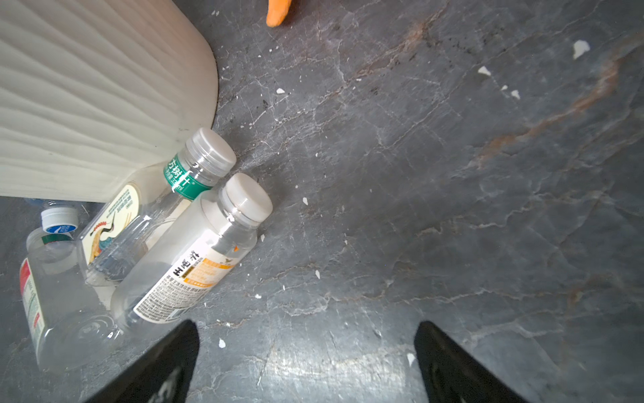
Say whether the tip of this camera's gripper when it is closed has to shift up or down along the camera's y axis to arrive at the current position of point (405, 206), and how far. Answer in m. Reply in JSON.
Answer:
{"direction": "up", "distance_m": 0.047}

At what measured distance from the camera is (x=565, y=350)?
121 millimetres

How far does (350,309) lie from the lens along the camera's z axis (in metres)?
0.167

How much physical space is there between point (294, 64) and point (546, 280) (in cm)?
23.8

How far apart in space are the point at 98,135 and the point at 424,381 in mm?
243

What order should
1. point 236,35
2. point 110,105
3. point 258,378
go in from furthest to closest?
point 236,35, point 258,378, point 110,105

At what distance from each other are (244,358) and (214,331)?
0.123 ft

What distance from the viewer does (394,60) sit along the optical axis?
179mm

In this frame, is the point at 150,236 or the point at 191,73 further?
the point at 191,73

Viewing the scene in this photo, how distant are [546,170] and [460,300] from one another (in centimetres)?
8.9

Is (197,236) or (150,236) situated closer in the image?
(197,236)

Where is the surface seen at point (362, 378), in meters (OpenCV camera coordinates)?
(0.038, 0.115, 0.157)

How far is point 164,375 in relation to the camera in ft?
0.210

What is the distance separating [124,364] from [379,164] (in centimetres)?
33.3

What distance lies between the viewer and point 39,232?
0.295m

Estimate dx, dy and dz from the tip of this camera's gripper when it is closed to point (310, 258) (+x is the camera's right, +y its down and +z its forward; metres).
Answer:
(0.003, -0.007, 0.089)

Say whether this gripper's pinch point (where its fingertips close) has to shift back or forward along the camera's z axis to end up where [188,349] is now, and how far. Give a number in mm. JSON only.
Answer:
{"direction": "back", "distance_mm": 19}

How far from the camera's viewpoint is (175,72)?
19.8 cm

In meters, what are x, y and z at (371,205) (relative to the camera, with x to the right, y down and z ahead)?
(0.048, 0.003, 0.171)

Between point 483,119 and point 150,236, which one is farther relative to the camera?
point 150,236

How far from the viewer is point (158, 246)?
177 mm

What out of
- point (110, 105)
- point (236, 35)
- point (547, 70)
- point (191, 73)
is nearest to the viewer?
point (547, 70)

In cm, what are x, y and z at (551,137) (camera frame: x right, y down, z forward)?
(14.7, -3.6, 13.6)

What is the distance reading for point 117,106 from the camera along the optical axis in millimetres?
167

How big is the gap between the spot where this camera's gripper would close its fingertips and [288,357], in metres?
0.108

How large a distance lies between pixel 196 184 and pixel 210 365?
0.155 metres

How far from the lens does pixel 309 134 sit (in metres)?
0.200
